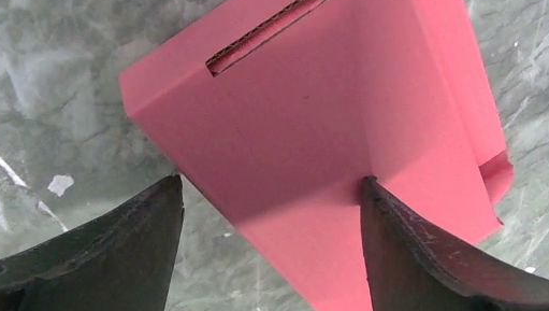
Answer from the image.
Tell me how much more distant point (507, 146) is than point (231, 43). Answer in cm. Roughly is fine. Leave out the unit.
9
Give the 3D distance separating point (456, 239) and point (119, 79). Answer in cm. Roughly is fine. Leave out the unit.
9
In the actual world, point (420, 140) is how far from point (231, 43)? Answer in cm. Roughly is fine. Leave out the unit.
7
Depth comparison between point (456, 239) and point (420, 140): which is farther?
point (420, 140)
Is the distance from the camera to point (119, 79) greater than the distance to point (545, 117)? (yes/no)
No.
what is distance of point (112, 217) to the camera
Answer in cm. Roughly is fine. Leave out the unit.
11
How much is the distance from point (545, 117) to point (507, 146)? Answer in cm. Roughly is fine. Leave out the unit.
2
